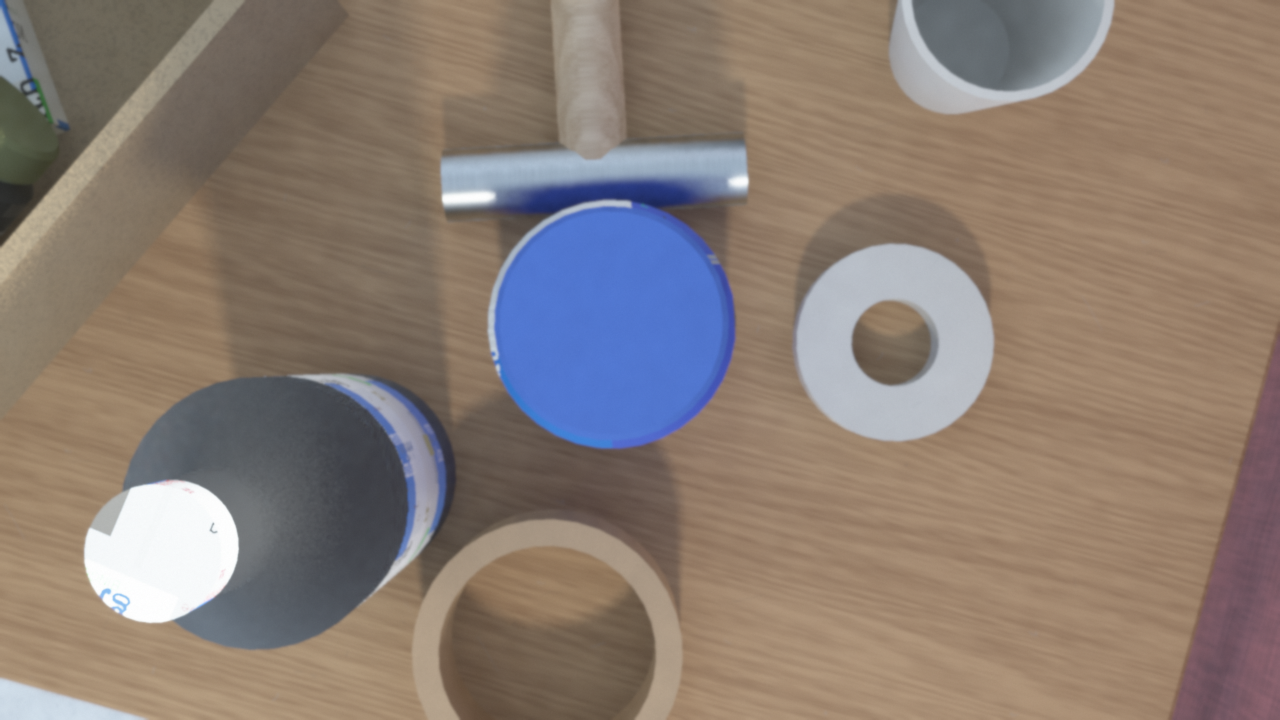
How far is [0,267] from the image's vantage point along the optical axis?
608mm

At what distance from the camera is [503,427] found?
728 millimetres

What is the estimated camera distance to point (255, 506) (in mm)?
472

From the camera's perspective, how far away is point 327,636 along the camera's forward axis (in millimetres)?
728

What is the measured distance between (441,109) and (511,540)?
0.166 metres

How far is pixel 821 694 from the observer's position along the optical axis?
72.8 cm

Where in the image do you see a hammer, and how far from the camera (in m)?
(592, 143), 0.703 m

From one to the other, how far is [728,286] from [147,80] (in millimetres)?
198

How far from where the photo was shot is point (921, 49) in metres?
0.617

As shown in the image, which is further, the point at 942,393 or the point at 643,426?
the point at 942,393

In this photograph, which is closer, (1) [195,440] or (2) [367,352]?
(1) [195,440]

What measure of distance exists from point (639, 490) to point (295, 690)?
0.487 ft

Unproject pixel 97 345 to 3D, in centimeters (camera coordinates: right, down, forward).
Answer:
(-20.3, -0.5, 72.8)

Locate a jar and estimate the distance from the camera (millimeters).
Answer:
(612, 324), 629 millimeters

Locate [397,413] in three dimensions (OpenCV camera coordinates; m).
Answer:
(-0.078, 0.017, 0.631)

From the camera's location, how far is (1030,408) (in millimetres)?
728

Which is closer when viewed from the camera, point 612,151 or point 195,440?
point 195,440

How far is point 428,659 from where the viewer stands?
0.680 m

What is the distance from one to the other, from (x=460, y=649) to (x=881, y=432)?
0.176 meters
